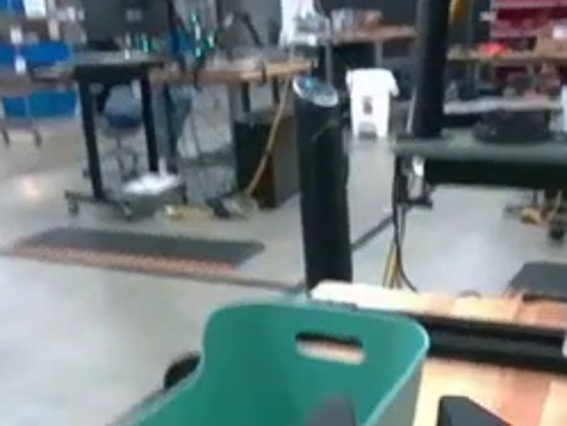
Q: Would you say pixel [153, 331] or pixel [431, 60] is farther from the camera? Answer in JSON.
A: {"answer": "pixel [153, 331]"}
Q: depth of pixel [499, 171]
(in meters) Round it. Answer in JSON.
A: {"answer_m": 1.1}
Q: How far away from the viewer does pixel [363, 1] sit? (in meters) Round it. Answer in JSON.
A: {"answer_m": 5.8}
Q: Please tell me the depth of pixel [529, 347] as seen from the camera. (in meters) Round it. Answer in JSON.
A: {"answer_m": 0.7}
